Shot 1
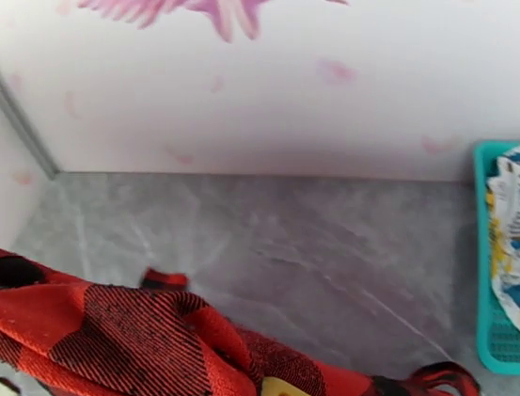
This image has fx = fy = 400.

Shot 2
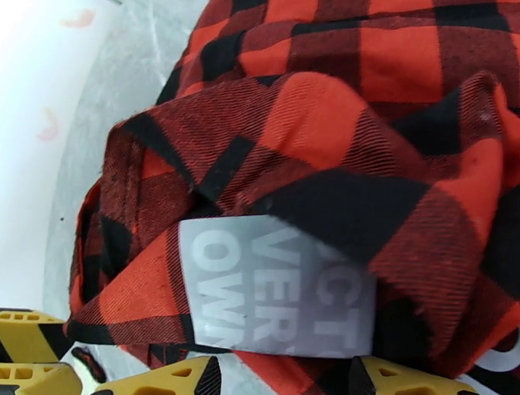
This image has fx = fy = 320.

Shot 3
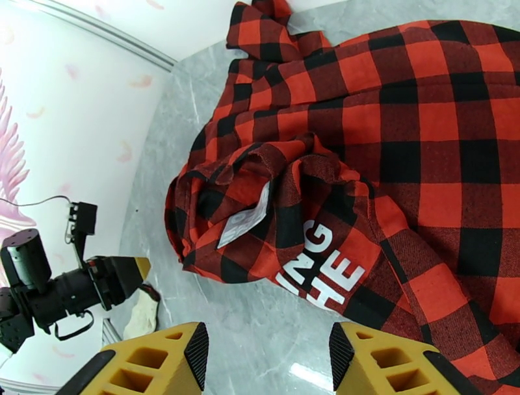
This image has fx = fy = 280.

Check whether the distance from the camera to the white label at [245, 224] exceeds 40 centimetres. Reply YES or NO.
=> NO.
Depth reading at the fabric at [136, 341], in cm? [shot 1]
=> 7.2 centimetres.
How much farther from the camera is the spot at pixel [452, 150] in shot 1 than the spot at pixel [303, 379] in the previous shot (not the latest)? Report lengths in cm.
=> 48.1 centimetres.
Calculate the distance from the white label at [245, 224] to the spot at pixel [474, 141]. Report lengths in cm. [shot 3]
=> 22.6 centimetres.
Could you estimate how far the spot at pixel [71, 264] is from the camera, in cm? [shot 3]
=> 52.9 centimetres.
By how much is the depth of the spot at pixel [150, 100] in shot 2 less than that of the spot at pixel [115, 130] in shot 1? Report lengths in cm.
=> 49.3 centimetres.
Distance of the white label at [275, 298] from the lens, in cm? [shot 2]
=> 10.2 centimetres.
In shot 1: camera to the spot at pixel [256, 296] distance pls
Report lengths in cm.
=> 56.6 centimetres.
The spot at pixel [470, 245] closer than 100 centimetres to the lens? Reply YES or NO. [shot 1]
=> YES.
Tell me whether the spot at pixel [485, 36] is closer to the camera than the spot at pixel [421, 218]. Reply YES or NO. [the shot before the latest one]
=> NO.
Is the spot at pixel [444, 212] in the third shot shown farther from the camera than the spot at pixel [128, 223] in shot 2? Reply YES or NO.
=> YES.
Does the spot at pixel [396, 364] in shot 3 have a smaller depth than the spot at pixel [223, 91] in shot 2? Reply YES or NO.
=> YES.
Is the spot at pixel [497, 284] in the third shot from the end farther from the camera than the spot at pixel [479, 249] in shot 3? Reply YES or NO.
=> YES.
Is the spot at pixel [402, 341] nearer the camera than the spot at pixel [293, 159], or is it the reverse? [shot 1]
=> The spot at pixel [402, 341].
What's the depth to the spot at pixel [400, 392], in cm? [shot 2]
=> 6.2 centimetres.
